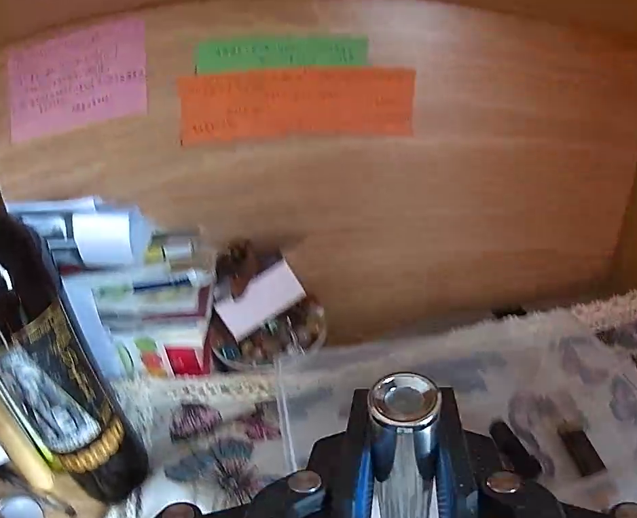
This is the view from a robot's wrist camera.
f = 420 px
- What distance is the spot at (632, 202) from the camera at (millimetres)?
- Approx. 427 millimeters
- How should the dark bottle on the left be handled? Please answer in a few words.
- Grasp it firmly and keep it upright.
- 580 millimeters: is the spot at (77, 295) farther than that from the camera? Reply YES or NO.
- NO
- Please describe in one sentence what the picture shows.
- The picture shows a black gripper with a shiny metallic cylinder between its fingers, above a surface with a patterned cloth, a translucent plastic container, a dark bottle, a stack of papers and books, and a bowl of small items, in front of a wooden panel bearing pink, green and orange notes.
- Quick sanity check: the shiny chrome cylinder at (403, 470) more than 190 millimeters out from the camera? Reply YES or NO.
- NO
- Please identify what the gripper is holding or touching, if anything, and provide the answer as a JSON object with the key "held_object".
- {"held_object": "shiny metallic cylinder"}
